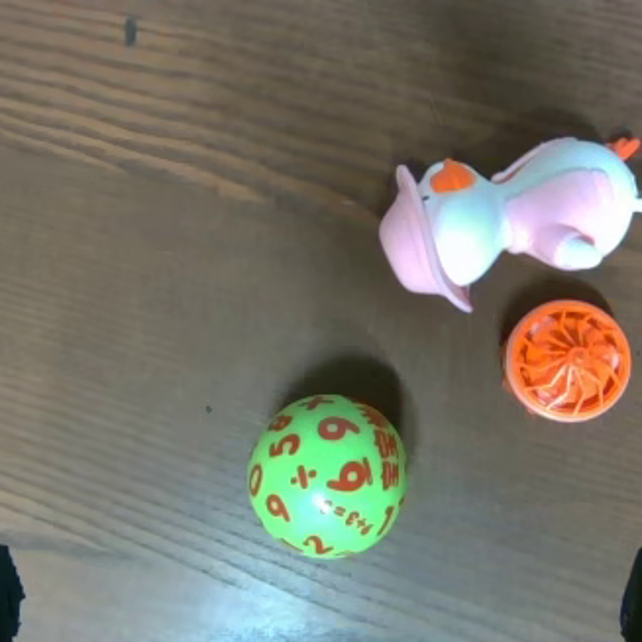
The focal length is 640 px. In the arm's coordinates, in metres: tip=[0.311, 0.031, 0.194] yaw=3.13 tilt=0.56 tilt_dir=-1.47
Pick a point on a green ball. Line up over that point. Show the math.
Green ball: at (328, 480)
Where the gripper would land: (330, 482)
Error right in the image: about -0.001 m
Error up in the image: about 0.001 m
Image right, in the arm's axes = (cos(yaw), sin(yaw)) = (cos(3.13), sin(3.13)) = (-1.000, 0.012)
Image up, in the arm's axes = (-sin(yaw), cos(yaw)) = (-0.012, -1.000)
Move = error right * image right + error up * image up = -0.001 * (-1.000, 0.012) + 0.001 * (-0.012, -1.000) = (0.001, -0.001) m
Goal = tip + move = (0.311, 0.031) + (0.001, -0.001) = (0.312, 0.030) m
Distance to move = sqrt(0.001^2 + (-0.001)^2) = 0.001 m
Lined up already (within 0.02 m)? 0.001 < 0.02, so yes
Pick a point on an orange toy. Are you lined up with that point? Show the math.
Orange toy: at (568, 350)
Where the gripper would land: (330, 482)
Error right in the image: about 0.099 m
Error up in the image: about 0.053 m
Image right, in the arm's axes = (cos(yaw), sin(yaw)) = (cos(3.13), sin(3.13)) = (-1.000, 0.012)
Image up, in the arm's axes = (-sin(yaw), cos(yaw)) = (-0.012, -1.000)
Move = error right * image right + error up * image up = 0.099 * (-1.000, 0.012) + 0.053 * (-0.012, -1.000) = (-0.100, -0.052) m
Goal = tip + move = (0.311, 0.031) + (-0.100, -0.052) = (0.211, -0.021) m
Distance to move = sqrt((-0.100)^2 + (-0.052)^2) = 0.113 m
Lined up (within 0.02 m)? 0.113 >= 0.02, so no
